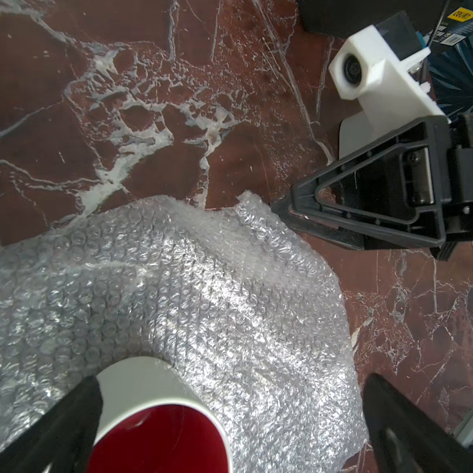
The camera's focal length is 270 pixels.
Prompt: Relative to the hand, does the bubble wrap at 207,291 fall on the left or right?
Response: Going by the photo, left.

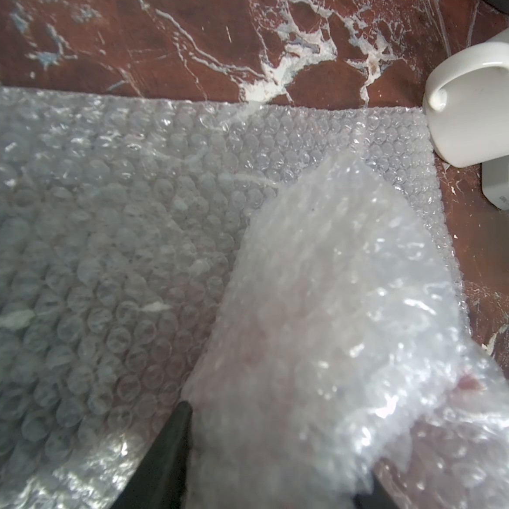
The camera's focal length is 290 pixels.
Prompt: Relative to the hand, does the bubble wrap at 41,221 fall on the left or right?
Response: Going by the photo, left.

